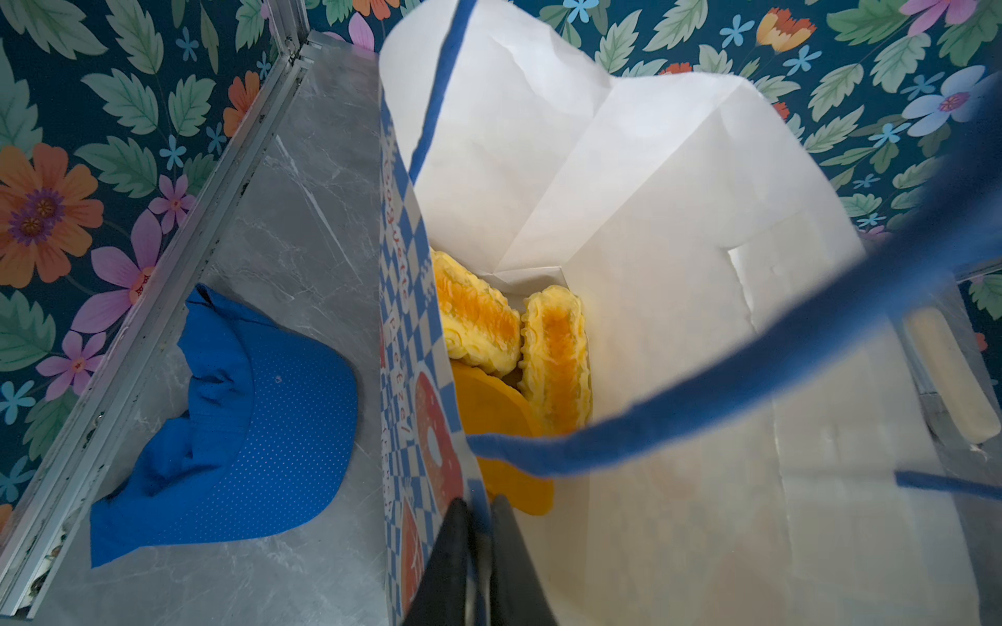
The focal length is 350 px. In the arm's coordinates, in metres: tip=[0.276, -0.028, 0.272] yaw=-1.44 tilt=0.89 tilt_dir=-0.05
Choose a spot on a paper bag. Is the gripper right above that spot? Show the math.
Paper bag: at (648, 192)
Going straight down, the gripper lands at: (419, 489)
Error right in the image ≈ 0.115 m
Error up in the image ≈ 0.158 m
Image right, in the arm's axes = (cos(yaw), sin(yaw)) = (cos(-1.44), sin(-1.44)) = (0.130, -0.991)
Image up, in the arm's axes = (-sin(yaw), cos(yaw)) = (0.991, 0.130)
Move = error right × image right + error up × image up = 0.115 × (0.130, -0.991) + 0.158 × (0.991, 0.130) = (0.172, -0.093) m
New position = tip + move = (0.276, -0.028) + (0.172, -0.093) = (0.448, -0.121) m
Distance to move = √(0.172² + (-0.093)²) = 0.196 m
Lined up (within 0.02 m)? 0.196 ≥ 0.02, so no
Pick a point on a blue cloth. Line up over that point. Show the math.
Blue cloth: at (238, 472)
Going straight down, the gripper lands at: (419, 489)
Error right in the image ≈ -0.145 m
Error up in the image ≈ 0.014 m
Image right, in the arm's axes = (cos(yaw), sin(yaw)) = (cos(-1.44), sin(-1.44)) = (0.130, -0.991)
Image up, in the arm's axes = (-sin(yaw), cos(yaw)) = (0.991, 0.130)
Move = error right × image right + error up × image up = -0.145 × (0.130, -0.991) + 0.014 × (0.991, 0.130) = (-0.005, 0.146) m
New position = tip + move = (0.276, -0.028) + (-0.005, 0.146) = (0.271, 0.118) m
Distance to move = √((-0.005)² + 0.146²) = 0.146 m
Lined up before moving (within 0.02 m)? 0.146 ≥ 0.02, so no
